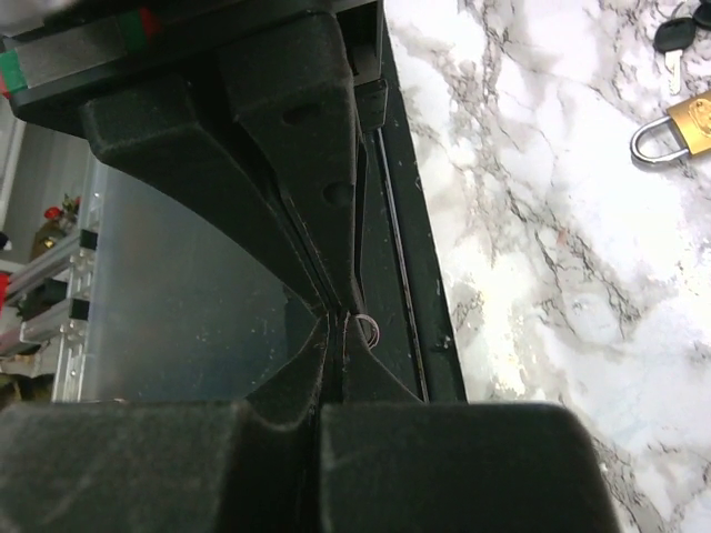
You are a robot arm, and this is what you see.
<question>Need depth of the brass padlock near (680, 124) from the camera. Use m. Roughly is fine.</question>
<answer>It's 0.27 m away.</answer>
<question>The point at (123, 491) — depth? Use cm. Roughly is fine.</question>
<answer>About 3 cm.</answer>
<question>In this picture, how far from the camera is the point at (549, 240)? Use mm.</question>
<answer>Around 303 mm.</answer>
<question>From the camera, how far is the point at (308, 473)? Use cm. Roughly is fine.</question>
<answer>6 cm, roughly.</answer>
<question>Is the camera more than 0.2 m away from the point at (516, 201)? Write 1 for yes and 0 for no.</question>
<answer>1</answer>
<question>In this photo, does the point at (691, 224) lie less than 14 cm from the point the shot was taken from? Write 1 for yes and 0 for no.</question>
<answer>0</answer>
